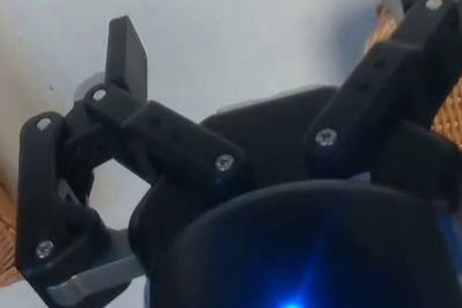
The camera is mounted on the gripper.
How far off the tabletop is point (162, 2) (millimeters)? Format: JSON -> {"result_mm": 0}
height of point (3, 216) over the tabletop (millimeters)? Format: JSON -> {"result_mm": 65}
